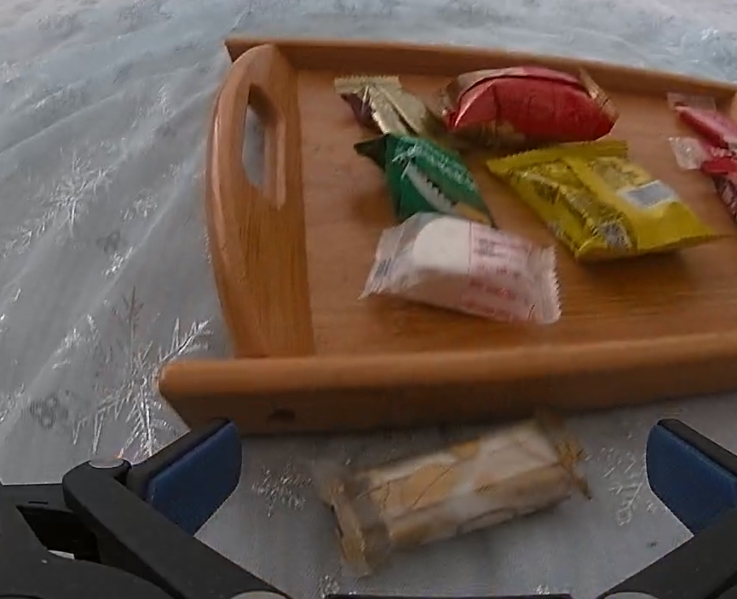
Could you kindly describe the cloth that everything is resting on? Pale, shiny fabric with snowflake patterns.
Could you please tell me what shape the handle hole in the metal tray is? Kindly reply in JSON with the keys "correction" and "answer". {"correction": "The tray is wooden, not metal.", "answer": "The handle hole is an elongated, rounded slot."}
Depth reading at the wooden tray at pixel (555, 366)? 173 millimeters
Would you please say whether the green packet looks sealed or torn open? Sealed.
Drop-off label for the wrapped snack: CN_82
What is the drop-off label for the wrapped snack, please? CN_82
